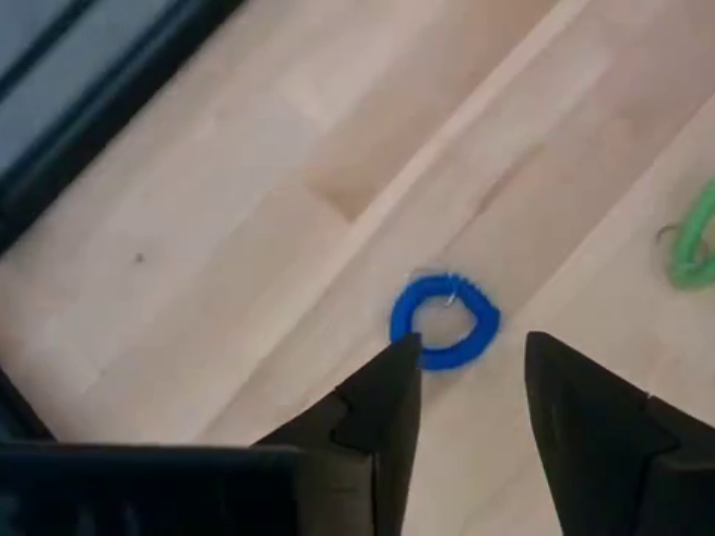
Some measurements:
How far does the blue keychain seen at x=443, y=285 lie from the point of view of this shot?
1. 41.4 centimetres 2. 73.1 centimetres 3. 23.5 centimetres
3
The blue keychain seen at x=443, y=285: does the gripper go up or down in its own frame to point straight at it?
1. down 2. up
1
